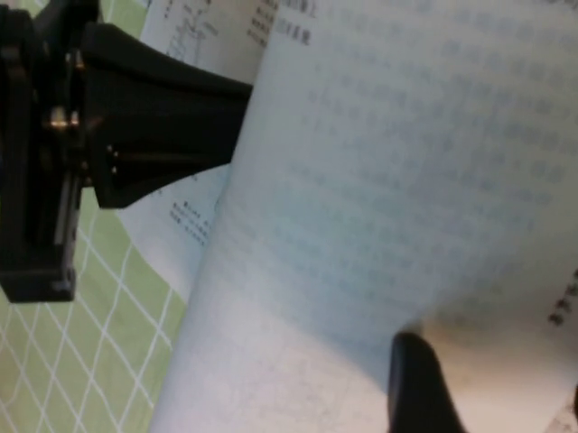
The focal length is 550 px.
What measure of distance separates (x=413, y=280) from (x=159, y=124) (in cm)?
11.4

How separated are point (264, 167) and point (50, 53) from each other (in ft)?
0.331

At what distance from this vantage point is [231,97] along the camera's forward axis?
20.3cm

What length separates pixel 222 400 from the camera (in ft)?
0.470

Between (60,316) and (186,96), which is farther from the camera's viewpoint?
(60,316)

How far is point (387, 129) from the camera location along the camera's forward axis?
110 mm

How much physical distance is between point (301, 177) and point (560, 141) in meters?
0.051

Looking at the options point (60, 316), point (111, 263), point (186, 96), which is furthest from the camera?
point (60, 316)

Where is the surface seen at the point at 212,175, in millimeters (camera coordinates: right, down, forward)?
(-35, -25, 260)

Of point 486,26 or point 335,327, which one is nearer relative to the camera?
point 486,26

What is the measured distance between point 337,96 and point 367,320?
49 mm

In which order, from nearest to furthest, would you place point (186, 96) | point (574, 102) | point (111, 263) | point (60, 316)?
point (574, 102), point (186, 96), point (111, 263), point (60, 316)

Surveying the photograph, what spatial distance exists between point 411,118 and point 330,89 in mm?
18

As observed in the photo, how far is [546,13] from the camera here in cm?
9.8

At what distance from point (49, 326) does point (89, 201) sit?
11.7cm

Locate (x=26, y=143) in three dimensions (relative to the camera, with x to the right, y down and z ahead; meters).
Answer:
(-0.078, -0.026, 0.166)

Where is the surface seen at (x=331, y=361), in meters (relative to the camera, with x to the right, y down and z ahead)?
(0.010, 0.031, 0.127)

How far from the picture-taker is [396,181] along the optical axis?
0.366 ft

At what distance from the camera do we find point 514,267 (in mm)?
112

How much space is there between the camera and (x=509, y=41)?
0.329 ft

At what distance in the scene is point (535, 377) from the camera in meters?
0.122

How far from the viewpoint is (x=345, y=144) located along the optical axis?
0.114 metres

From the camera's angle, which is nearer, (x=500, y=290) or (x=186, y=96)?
(x=500, y=290)
